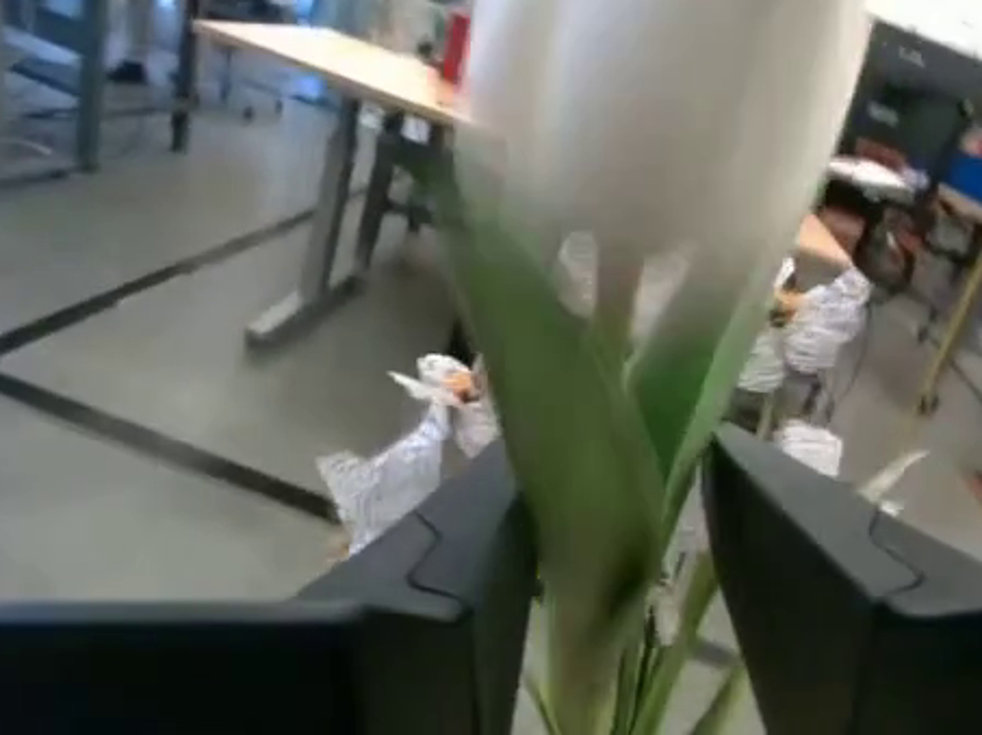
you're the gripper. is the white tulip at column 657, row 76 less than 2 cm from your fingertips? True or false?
false

